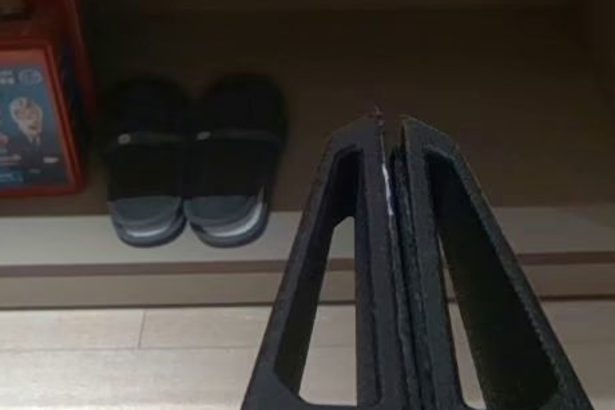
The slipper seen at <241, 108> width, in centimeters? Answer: ~10.3 cm
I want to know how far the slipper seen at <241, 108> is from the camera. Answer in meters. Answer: ~1.060 m
